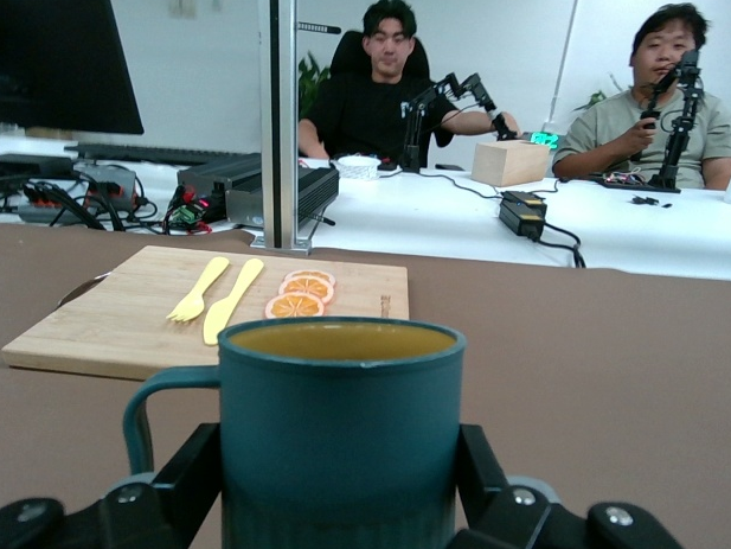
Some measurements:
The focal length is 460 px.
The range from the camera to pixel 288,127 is 55.3 cm.
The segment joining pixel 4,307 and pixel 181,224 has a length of 28.7 cm.
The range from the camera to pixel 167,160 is 110.0 cm.
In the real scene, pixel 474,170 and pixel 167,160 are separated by 75.2 cm, point to point.
